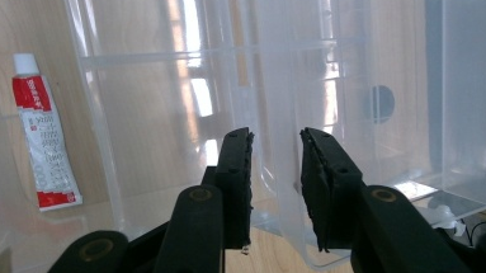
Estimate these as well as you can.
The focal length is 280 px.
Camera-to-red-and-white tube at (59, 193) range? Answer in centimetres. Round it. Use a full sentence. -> From the lens, the red-and-white tube at (59, 193) is about 23 cm away.
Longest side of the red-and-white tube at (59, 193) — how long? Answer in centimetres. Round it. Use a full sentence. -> Along its longest axis, the red-and-white tube at (59, 193) measures 13 cm.
